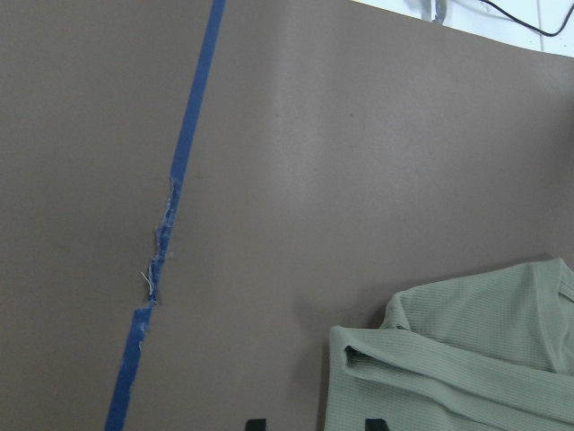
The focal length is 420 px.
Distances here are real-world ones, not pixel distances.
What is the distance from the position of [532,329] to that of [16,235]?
1.169ft

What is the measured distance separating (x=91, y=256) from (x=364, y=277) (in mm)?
180

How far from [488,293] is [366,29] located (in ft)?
0.786

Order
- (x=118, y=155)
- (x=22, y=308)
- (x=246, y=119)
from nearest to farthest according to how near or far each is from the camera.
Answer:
(x=22, y=308)
(x=118, y=155)
(x=246, y=119)

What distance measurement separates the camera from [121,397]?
240 millimetres

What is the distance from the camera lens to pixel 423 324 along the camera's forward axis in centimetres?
29.1

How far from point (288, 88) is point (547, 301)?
0.843 ft

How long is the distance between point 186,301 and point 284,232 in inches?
3.16

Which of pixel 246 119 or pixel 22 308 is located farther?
pixel 246 119

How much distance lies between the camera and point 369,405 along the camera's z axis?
267 millimetres

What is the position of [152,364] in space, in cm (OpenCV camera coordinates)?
(-8.0, 8.7, 24.9)

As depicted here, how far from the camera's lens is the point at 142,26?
0.317 meters

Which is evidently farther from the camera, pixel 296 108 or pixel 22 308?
pixel 296 108

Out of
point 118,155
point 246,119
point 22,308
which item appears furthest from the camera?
point 246,119

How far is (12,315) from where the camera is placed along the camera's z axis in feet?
0.791

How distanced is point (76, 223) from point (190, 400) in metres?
0.131

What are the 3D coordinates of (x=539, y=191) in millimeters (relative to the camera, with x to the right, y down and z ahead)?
(210, -22, 348)

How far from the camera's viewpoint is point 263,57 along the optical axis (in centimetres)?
33.1

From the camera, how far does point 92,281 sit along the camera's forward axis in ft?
0.839

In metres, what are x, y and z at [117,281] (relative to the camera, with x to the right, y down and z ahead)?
(-0.106, 0.039, 0.259)

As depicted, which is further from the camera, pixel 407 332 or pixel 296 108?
pixel 296 108

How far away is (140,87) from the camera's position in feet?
0.988

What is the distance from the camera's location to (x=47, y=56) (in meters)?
0.294
